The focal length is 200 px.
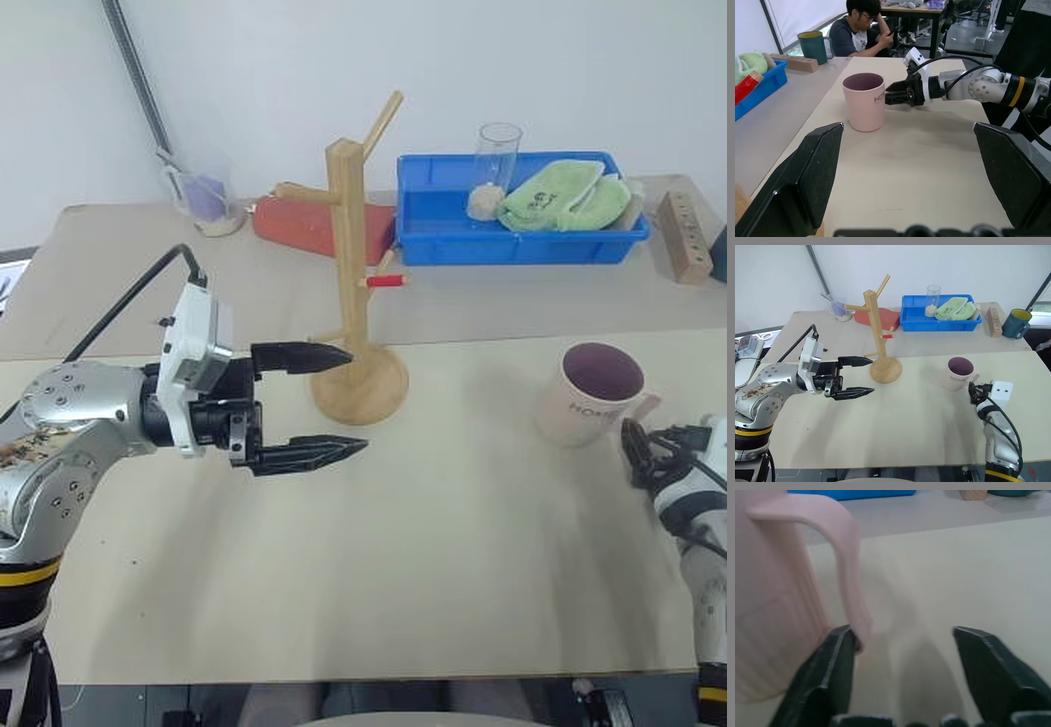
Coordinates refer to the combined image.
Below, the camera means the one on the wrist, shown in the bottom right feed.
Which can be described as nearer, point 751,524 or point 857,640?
point 751,524

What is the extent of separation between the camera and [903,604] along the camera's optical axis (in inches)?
5.86

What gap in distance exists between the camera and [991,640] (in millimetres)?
74

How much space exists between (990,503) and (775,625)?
0.365 m

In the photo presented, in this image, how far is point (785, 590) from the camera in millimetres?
75

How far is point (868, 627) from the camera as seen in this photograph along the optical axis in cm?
9.1

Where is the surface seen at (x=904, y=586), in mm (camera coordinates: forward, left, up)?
(164, -9, 18)

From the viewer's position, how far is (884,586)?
0.536ft

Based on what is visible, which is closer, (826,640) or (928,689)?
(826,640)

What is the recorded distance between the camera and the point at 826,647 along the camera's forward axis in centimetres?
6.9

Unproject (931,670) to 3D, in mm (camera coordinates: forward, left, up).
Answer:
(110, -21, -34)

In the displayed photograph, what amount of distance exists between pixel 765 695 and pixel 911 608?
0.099 meters

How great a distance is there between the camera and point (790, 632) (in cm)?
8.3

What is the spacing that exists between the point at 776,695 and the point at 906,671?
0.211 ft

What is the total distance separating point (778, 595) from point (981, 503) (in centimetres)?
35.4

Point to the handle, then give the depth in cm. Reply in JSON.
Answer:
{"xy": [844, 553], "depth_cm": 6.6}

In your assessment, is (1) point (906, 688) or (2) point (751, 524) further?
(1) point (906, 688)

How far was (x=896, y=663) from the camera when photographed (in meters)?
0.113
